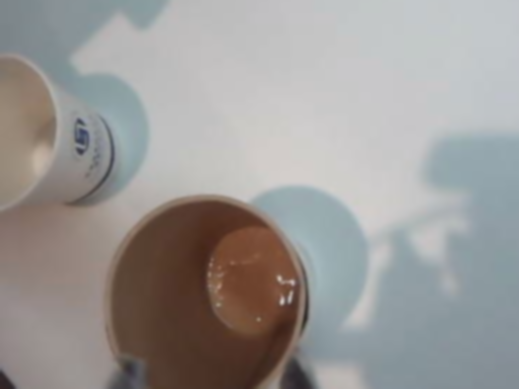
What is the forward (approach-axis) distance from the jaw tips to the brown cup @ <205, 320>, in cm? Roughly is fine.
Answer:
14 cm.
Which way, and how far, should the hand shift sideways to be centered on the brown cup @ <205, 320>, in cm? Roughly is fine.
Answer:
Left 3 cm.
